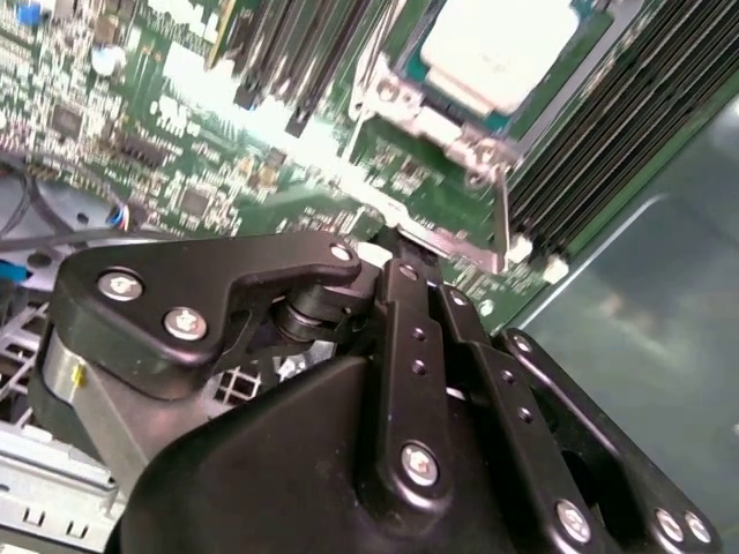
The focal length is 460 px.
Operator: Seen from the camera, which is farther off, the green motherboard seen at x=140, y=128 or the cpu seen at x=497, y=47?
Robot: The green motherboard
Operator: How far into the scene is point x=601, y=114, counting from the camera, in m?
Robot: Approx. 0.178 metres
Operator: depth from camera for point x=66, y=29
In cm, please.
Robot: Approx. 16.9 centimetres
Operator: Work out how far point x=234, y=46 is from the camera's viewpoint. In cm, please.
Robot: Approx. 15.7 centimetres
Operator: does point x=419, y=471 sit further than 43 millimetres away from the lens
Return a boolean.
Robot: True
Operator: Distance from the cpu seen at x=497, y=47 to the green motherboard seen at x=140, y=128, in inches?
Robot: Approx. 5.7 inches
